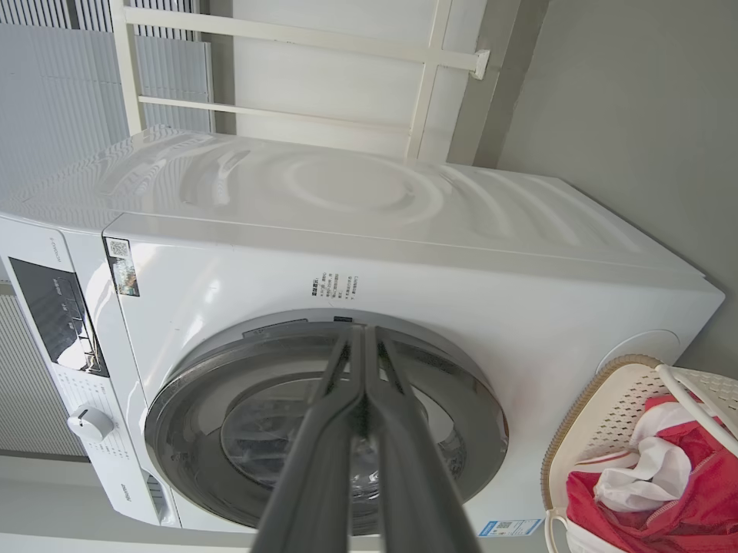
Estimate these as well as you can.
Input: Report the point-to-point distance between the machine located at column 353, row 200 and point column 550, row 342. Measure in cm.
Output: 31.4
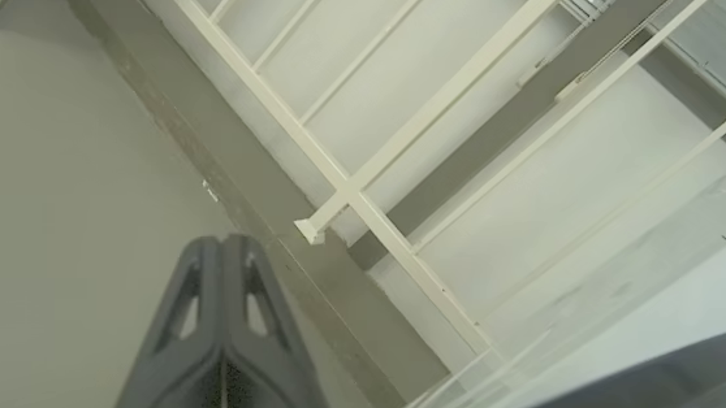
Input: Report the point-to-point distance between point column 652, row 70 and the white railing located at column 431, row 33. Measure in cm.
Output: 40.9
